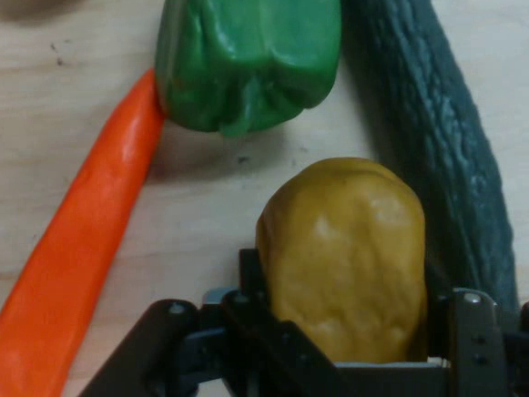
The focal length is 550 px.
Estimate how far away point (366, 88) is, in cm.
25.5
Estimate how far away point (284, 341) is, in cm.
11.0
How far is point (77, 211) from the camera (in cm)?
22.1
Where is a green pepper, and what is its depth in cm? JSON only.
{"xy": [249, 44], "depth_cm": 18.9}
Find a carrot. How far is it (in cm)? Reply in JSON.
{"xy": [25, 353], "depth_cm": 20.5}
